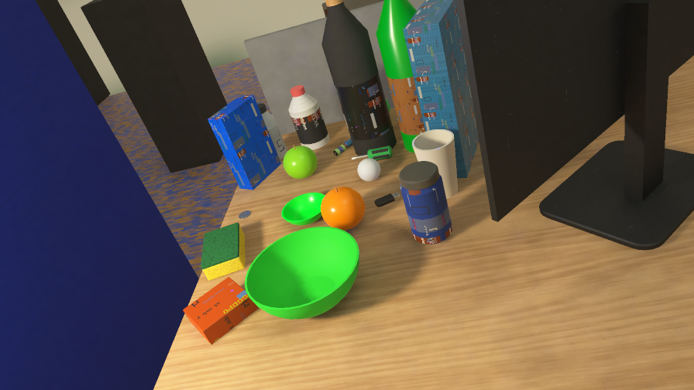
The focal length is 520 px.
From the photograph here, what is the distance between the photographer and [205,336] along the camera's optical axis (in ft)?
2.34

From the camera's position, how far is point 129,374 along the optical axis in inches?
45.65

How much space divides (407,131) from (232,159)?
1.149 feet

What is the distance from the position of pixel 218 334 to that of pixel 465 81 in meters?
0.57

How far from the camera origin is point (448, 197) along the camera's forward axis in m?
0.85

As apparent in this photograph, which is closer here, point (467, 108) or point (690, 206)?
point (690, 206)

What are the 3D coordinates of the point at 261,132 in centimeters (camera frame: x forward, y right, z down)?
(106.5, -17.6, -12.8)

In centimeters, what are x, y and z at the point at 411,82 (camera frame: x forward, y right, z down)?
(91.5, 11.4, -19.9)

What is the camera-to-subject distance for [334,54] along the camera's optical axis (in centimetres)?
92.8

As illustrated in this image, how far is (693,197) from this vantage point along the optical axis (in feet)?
2.24

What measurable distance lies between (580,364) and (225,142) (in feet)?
2.40

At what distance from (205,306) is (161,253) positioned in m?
0.70

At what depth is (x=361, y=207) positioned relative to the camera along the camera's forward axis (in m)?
0.83

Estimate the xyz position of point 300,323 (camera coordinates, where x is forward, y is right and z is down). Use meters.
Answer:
(0.707, -0.063, 0.176)

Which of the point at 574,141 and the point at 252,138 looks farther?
the point at 252,138

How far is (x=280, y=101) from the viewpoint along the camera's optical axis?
1.45 metres

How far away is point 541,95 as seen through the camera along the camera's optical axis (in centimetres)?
53.5

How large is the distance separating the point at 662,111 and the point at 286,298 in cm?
56.0

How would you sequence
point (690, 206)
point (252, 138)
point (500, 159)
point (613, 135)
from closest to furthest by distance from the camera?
point (500, 159), point (690, 206), point (613, 135), point (252, 138)

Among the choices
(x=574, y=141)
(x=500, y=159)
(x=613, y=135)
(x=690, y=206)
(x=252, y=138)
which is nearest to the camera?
(x=500, y=159)

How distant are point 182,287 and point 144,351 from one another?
24.9 cm

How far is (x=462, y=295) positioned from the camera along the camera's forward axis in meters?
0.67
